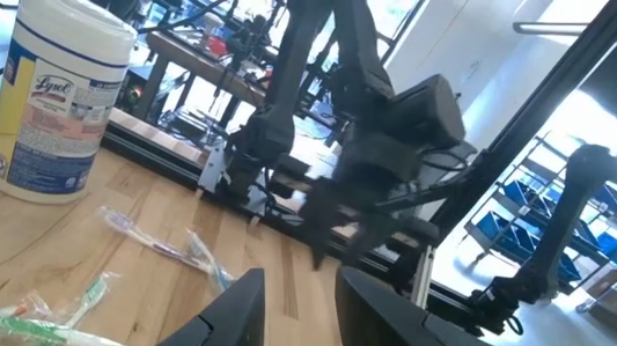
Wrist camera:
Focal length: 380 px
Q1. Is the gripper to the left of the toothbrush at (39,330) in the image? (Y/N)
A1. N

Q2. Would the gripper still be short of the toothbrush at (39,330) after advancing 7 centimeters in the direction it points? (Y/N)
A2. Y

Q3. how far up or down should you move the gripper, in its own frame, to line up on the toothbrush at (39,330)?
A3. 13.3 centimeters down

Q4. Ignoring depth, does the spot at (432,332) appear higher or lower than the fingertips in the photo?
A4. lower

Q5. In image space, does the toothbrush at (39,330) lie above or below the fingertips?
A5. below

